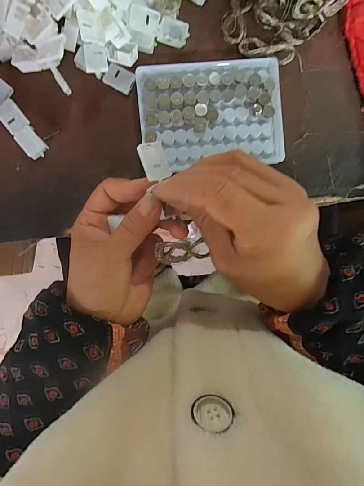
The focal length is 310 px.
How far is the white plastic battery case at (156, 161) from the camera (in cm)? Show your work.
Edges: (145, 143), (160, 181)
Real span ≈ 3.0 cm
Apparent span = sqrt((160 - 145)^2 + (181 - 143)^2) = 41 px
Distance = focal length * real span / apparent span = 310 * 3.0 / 41 = 22.7 cm
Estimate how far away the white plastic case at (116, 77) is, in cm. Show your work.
Edges: (105, 73), (132, 88)
Real span ≈ 2.9 cm
Apparent span = sqrt((132 - 105)^2 + (88 - 73)^2) = 31 px
Distance = focal length * real span / apparent span = 310 * 2.9 / 31 = 29.0 cm
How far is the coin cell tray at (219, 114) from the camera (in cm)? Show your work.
Edges: (139, 114), (282, 114)
Real span ≈ 13.3 cm
Apparent span = 282 - 139 = 143 px
Distance = focal length * real span / apparent span = 310 * 13.3 / 143 = 28.8 cm
